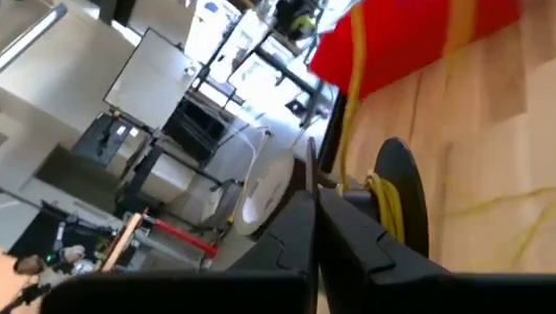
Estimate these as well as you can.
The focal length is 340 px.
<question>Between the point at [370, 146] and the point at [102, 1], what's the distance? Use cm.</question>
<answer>462.2</answer>
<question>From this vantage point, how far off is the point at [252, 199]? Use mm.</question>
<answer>404</answer>
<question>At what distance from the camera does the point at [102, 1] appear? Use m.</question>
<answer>4.044</answer>
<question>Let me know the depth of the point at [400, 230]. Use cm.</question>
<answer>13.2</answer>
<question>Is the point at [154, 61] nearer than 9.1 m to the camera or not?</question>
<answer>yes</answer>
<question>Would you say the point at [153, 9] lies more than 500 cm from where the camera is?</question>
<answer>no</answer>
